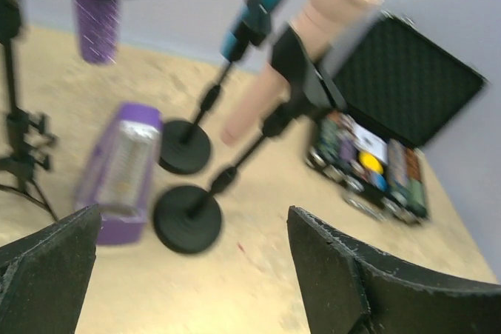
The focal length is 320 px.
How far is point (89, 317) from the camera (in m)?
0.363
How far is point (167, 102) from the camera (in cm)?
58.9
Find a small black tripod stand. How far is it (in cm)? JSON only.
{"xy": [4, 21], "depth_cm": 18.9}
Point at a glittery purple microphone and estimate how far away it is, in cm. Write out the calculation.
Pixel: (95, 8)
Edges: (77, 28), (118, 28)
Size in pixels = 118 - 77 = 41 px
Physical size ≈ 3.6 cm
Depth = focal length × physical size / size in pixels = 320 × 3.6 / 41 = 28.1 cm
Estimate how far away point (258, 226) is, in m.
0.523
